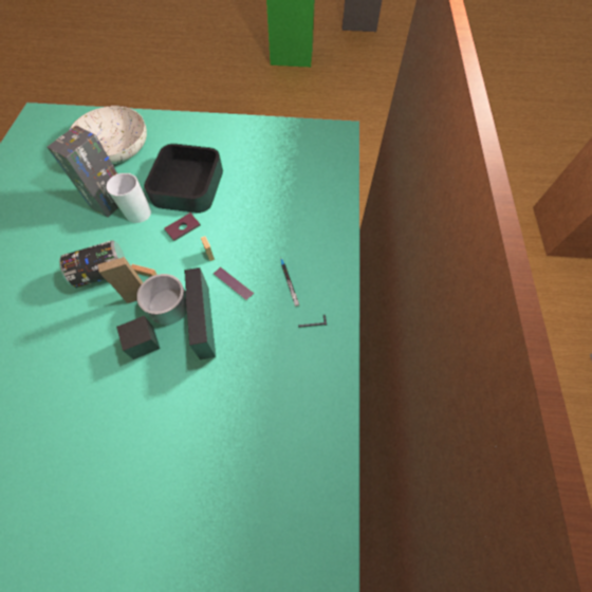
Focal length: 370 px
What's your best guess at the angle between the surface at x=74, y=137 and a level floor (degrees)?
0 deg.
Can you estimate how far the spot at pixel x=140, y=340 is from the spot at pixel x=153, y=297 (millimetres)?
127 millimeters.
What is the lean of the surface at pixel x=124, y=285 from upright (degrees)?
0 deg.
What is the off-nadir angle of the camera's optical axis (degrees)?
28 deg.
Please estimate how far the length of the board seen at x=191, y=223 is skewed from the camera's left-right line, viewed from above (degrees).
40 deg.
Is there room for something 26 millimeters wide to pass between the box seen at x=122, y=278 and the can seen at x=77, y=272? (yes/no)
Yes.
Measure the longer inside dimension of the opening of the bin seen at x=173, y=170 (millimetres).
154 millimeters.
